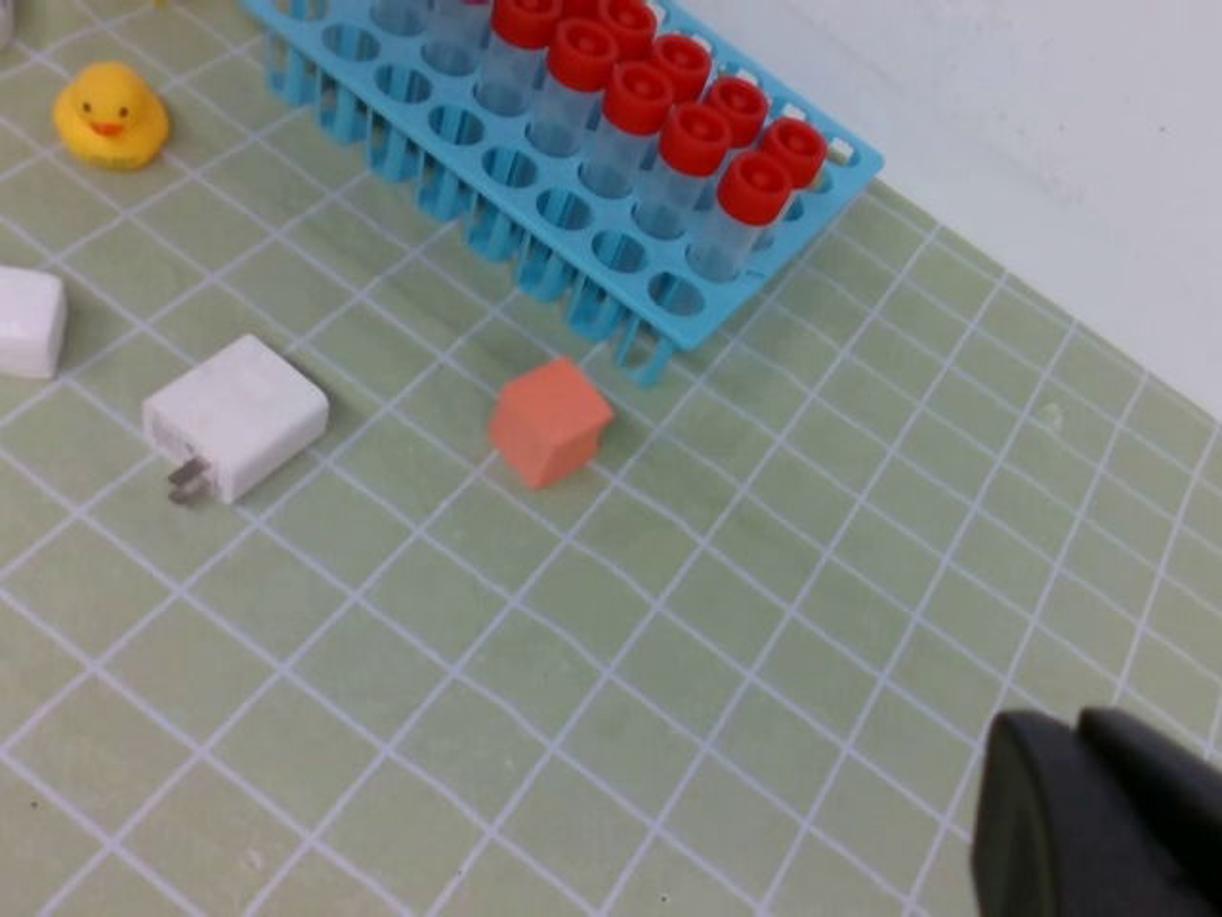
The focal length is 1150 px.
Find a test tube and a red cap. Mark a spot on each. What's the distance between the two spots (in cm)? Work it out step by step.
Test tube: at (757, 186), depth ≈ 48.7 cm
Red cap: at (694, 148), depth ≈ 47.3 cm
Difference across the image ≈ 3.0 cm
Depth difference = 48.7 - 47.3 = 1.4 cm
Distance = sqrt(difference across the image^2 + depth difference^2) = sqrt(3.0^2 + 1.4^2) = 3.3 cm
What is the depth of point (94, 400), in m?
0.437
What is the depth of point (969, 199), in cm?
65.1
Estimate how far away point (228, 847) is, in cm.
37.1
